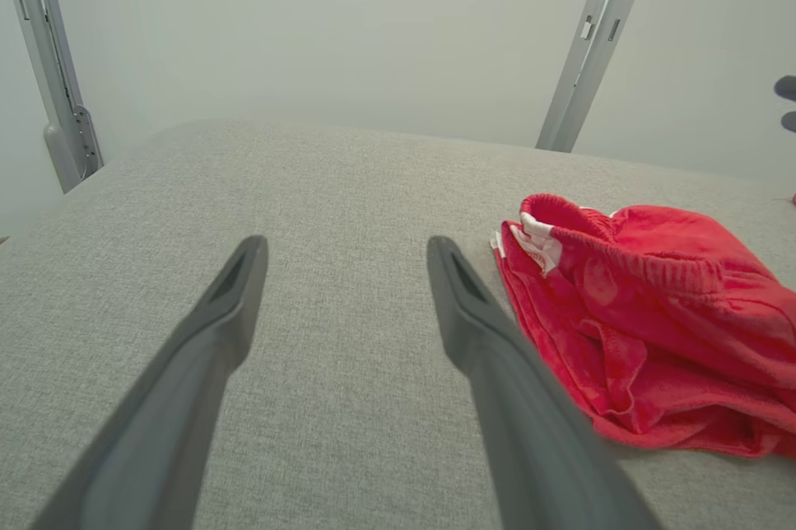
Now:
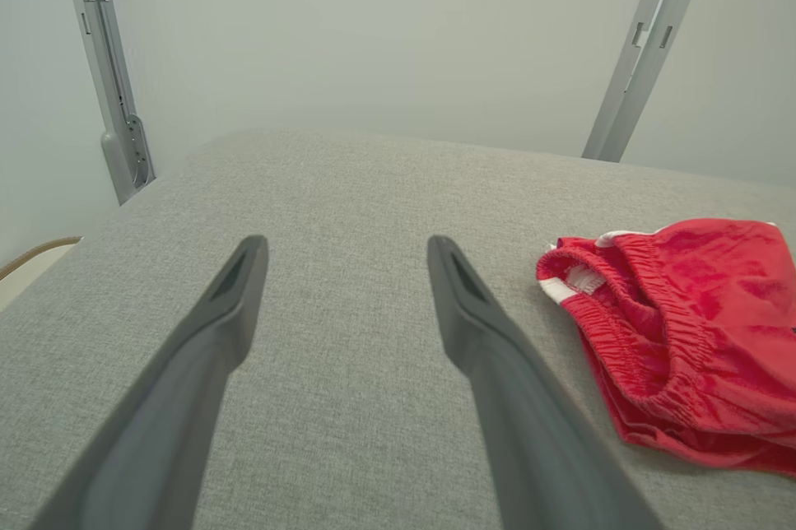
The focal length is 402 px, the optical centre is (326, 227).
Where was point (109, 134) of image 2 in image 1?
[52, 126]
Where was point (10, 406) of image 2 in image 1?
out of view
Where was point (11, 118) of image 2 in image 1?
out of view
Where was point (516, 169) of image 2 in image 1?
[466, 159]
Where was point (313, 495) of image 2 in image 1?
[243, 500]
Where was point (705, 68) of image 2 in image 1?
[650, 61]
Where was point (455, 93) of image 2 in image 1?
[412, 85]
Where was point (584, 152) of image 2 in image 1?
[538, 143]
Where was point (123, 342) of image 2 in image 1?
[45, 346]
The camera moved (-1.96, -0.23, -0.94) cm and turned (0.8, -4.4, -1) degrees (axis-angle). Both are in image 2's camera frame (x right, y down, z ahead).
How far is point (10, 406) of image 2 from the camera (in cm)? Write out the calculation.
Same point in image 1: out of view, so can't triangulate
Estimated depth ≈ 21.5 cm
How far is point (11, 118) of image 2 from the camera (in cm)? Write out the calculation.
Same point in image 1: out of view, so can't triangulate
Estimated depth ≈ 57.9 cm
